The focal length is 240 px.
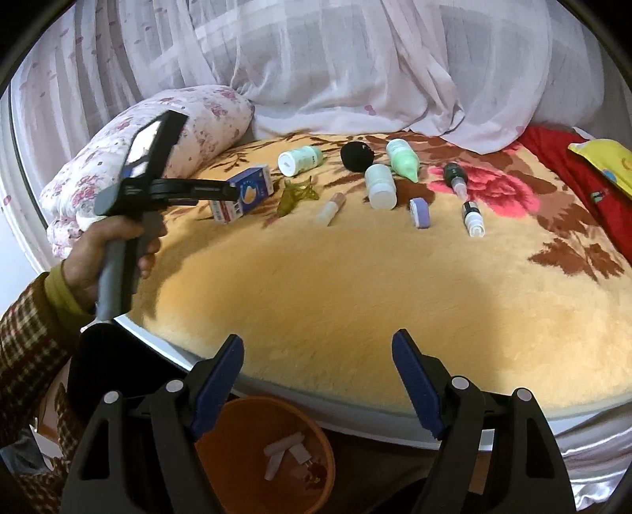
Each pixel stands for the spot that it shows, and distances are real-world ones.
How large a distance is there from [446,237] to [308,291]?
0.522 feet

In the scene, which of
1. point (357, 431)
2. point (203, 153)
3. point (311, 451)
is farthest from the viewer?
point (203, 153)

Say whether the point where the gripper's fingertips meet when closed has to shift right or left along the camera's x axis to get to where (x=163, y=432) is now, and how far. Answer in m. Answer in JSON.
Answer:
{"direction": "left", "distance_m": 0.045}

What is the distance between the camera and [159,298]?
226mm

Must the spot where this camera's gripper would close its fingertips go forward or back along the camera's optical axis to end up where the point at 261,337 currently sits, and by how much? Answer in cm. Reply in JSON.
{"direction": "forward", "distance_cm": 4.1}

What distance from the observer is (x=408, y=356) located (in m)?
0.092

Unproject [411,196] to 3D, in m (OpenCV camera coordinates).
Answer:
(0.134, -0.111, 0.318)

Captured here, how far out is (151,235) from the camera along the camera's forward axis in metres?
0.203

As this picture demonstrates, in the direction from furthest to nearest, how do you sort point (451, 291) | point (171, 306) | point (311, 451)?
1. point (311, 451)
2. point (171, 306)
3. point (451, 291)

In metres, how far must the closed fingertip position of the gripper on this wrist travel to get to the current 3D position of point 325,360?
0.028

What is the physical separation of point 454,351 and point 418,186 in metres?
0.283

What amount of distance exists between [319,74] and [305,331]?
2.193 feet

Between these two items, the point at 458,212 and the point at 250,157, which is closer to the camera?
the point at 458,212

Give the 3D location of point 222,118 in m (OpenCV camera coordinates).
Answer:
(-0.272, -0.442, 0.545)

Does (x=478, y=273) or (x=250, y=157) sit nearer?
(x=478, y=273)

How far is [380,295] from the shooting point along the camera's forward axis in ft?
0.547

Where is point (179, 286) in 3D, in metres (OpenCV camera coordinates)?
(-0.144, 0.012, 0.223)

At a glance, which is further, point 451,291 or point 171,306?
point 171,306

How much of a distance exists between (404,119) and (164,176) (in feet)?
1.955

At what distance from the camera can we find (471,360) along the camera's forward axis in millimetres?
118

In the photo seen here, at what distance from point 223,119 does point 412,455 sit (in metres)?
0.996

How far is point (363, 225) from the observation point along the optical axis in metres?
0.277

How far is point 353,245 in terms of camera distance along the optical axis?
22.1cm

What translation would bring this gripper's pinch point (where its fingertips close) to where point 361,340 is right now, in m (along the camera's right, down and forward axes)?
(0.026, 0.005, 0.018)

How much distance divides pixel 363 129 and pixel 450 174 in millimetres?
341

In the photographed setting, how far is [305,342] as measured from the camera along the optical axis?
0.158 metres

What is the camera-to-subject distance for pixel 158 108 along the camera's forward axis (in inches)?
15.75
